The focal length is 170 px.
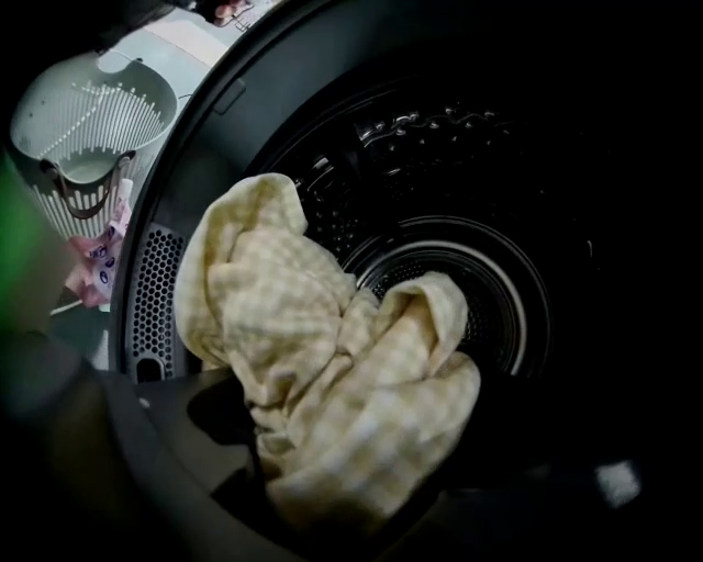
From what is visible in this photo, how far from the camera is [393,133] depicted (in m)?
0.207

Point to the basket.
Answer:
[88,121]

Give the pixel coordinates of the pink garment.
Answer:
(93, 258)

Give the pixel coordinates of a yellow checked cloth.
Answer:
[330, 373]
